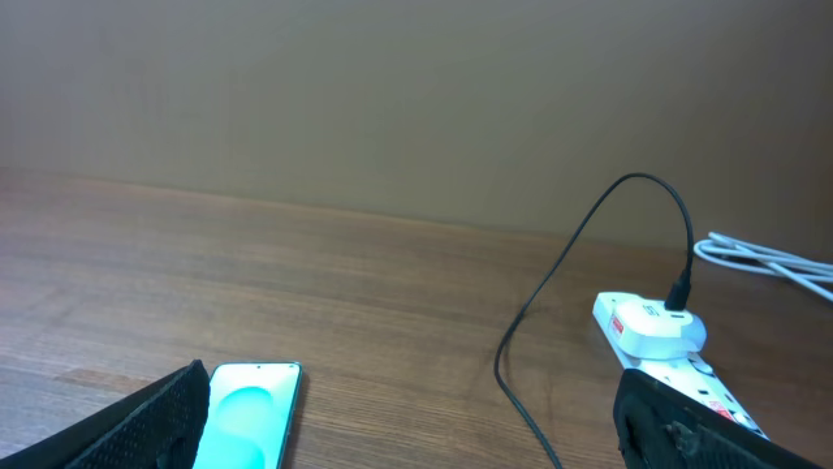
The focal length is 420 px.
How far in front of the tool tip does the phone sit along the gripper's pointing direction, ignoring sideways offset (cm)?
That'd be 16.4 cm.
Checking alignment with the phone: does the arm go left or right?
Easy: left.
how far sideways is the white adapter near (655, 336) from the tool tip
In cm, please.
Just about 19.3 cm right.
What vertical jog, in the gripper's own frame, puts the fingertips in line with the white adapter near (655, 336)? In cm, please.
Move 14.3 cm down.
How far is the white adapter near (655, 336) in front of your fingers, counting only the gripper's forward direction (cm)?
It's 20.0 cm.
